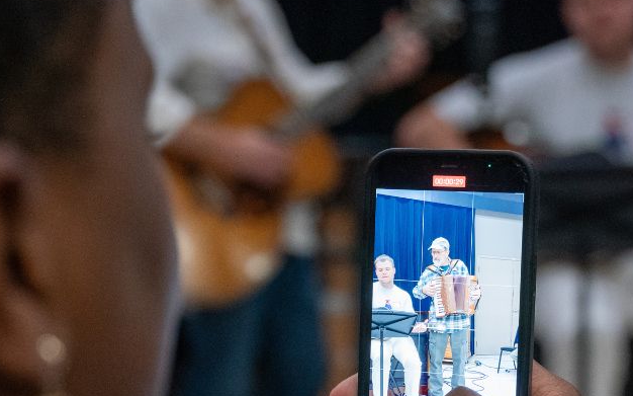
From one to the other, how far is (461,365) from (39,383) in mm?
437

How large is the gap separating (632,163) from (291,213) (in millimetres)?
805

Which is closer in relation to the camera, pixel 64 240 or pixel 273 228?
pixel 64 240

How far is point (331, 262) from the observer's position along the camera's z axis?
4516 millimetres

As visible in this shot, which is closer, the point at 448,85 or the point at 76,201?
the point at 76,201

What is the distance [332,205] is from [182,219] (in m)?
1.80

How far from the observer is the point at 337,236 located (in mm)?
4591

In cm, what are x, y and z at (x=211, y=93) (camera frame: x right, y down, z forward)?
(-24, -23, 258)

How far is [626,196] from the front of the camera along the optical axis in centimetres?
210

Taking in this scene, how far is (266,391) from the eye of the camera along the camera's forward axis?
2.73 metres

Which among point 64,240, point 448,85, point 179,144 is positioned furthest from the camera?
point 448,85

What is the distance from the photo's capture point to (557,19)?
5652 mm

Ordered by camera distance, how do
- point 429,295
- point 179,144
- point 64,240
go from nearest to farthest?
1. point 64,240
2. point 429,295
3. point 179,144

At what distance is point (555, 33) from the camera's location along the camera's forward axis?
5.65 m

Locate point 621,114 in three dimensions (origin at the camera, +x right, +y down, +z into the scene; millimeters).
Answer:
(766, -209, 2810)

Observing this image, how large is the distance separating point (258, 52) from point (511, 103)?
654 mm

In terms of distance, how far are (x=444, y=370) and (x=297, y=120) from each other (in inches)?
73.7

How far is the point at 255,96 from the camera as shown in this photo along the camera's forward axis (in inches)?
103

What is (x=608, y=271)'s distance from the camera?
2.71 metres

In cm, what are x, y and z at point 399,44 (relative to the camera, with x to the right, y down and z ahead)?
(20, -37, 276)

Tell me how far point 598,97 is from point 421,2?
0.51 meters

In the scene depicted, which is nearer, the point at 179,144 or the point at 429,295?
the point at 429,295

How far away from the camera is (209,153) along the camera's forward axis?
8.24ft
